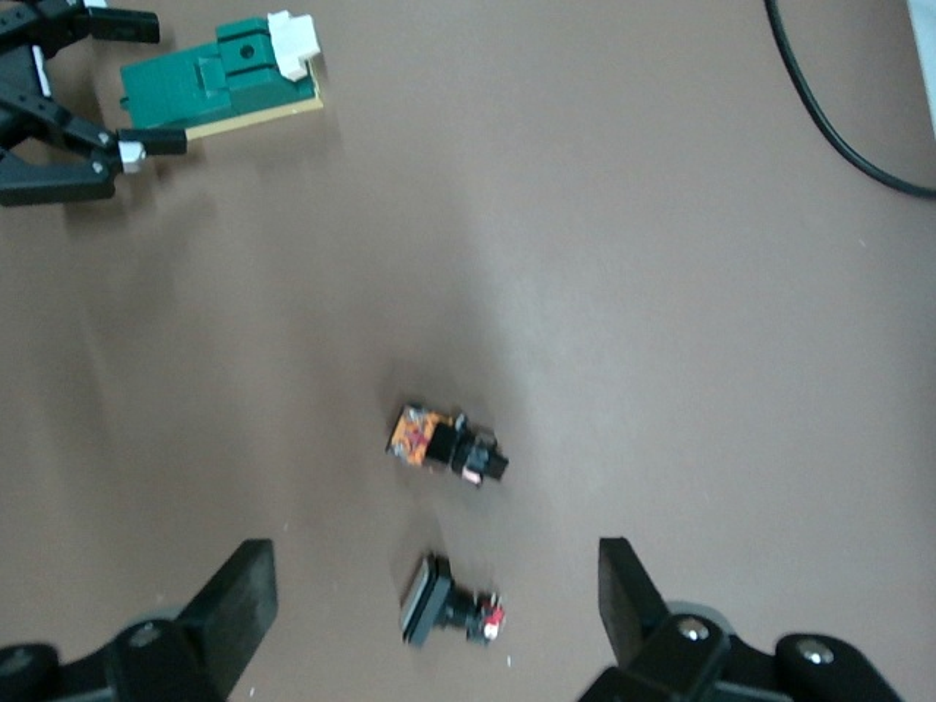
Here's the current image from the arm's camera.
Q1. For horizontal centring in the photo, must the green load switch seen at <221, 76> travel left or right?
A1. right

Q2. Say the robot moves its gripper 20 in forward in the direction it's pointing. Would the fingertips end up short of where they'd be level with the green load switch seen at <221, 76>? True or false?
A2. false

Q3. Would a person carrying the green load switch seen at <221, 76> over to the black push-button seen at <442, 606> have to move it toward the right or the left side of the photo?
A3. right

